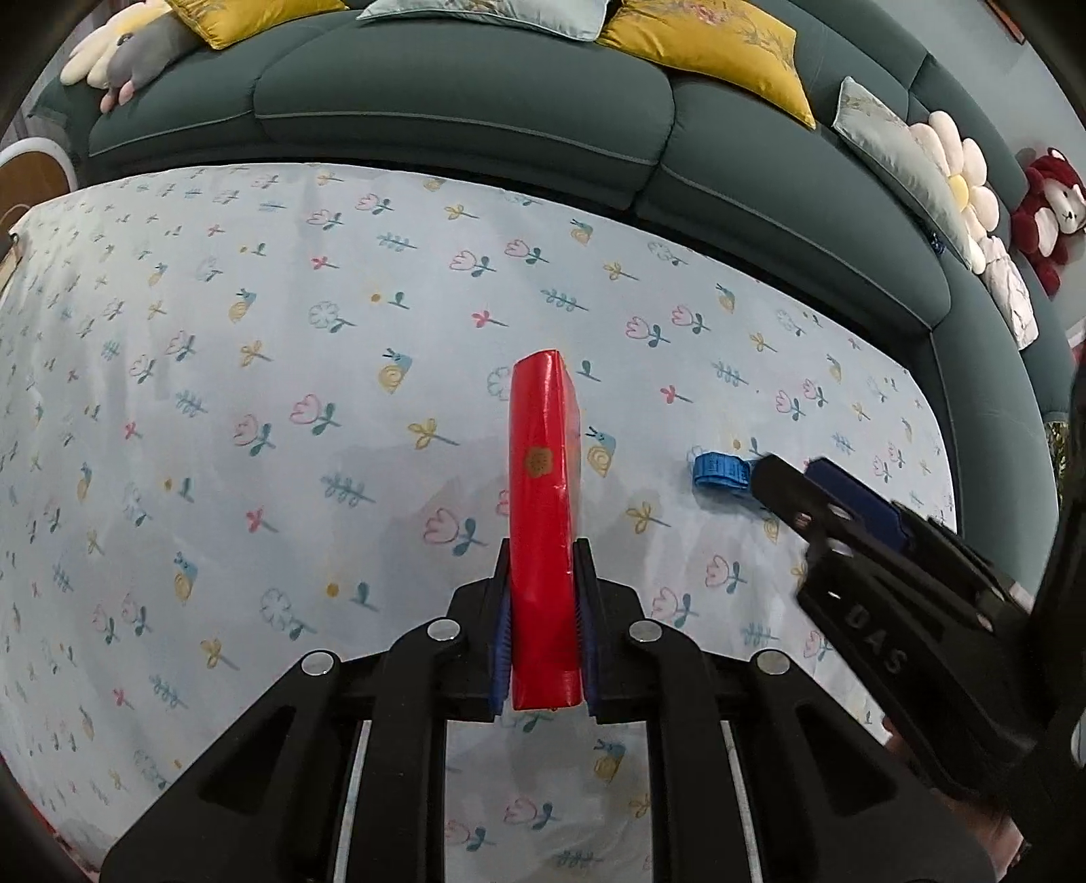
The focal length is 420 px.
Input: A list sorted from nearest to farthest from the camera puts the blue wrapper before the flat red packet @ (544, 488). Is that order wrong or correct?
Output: wrong
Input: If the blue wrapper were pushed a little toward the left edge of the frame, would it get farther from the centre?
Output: no
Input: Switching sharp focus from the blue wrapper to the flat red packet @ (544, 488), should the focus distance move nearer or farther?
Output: nearer
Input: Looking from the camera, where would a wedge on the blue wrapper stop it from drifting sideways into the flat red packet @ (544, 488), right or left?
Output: left
